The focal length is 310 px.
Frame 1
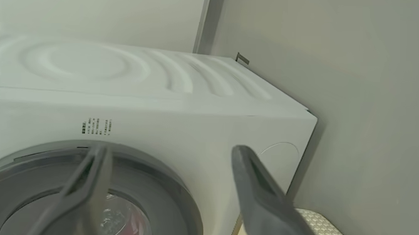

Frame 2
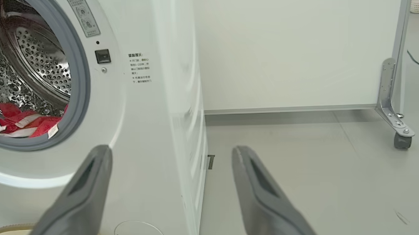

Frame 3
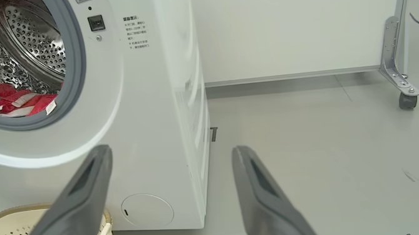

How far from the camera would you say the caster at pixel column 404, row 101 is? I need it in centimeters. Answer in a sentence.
The distance from the camera to the caster at pixel column 404, row 101 comes out to 95.5 cm.

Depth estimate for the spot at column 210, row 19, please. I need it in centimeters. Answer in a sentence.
The estimated depth of the spot at column 210, row 19 from the camera is 99.7 cm.

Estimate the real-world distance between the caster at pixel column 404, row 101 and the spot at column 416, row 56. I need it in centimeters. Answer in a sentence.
Measured in 3D, the distance from the caster at pixel column 404, row 101 to the spot at column 416, row 56 is 43.1 cm.

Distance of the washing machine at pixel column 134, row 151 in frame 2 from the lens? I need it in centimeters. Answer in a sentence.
Measured from the camera, the washing machine at pixel column 134, row 151 in frame 2 is 49.8 cm away.

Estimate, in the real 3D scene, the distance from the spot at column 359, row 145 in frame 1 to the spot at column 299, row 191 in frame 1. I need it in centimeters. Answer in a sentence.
The spot at column 359, row 145 in frame 1 and the spot at column 299, row 191 in frame 1 are 16.6 cm apart.

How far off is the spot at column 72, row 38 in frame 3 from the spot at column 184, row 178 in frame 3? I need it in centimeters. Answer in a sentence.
The straight-line distance between the spot at column 184, row 178 in frame 3 and the spot at column 72, row 38 in frame 3 is 29.9 cm.

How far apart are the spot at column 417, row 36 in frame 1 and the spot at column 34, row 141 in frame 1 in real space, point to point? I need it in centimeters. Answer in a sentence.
The real-world distance between the spot at column 417, row 36 in frame 1 and the spot at column 34, row 141 in frame 1 is approximately 59.0 cm.

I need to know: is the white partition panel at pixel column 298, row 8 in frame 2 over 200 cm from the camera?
Nope.

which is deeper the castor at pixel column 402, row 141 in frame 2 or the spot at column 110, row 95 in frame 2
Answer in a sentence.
For the castor at pixel column 402, row 141 in frame 2 versus the spot at column 110, row 95 in frame 2, the deeper object is the castor at pixel column 402, row 141 in frame 2.

